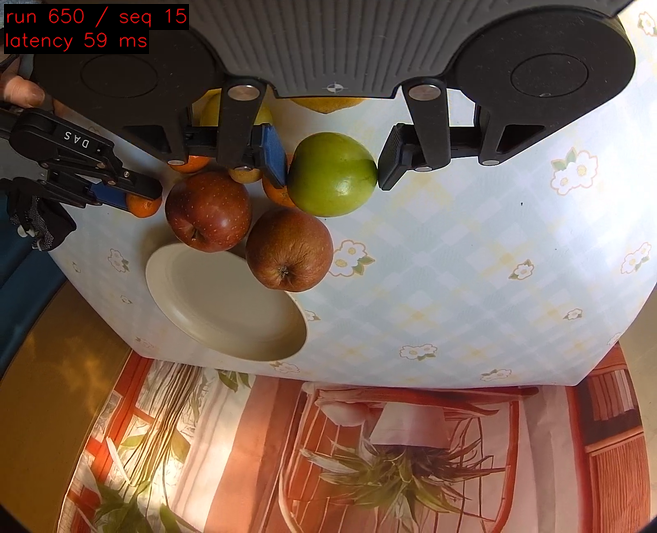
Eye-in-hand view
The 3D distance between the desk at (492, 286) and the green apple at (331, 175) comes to 8.1 inches.
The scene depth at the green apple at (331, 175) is 5.2 inches.
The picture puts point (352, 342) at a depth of 14.0 inches.
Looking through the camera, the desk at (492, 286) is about 10.3 inches away.
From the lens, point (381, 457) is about 16.9 inches away.
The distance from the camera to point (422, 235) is 9.4 inches.
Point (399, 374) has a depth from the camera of 15.4 inches.
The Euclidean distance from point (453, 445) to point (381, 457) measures 4.9 inches.
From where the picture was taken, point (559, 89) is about 1.9 inches away.
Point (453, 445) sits 16.8 inches from the camera.
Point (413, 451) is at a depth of 16.9 inches.
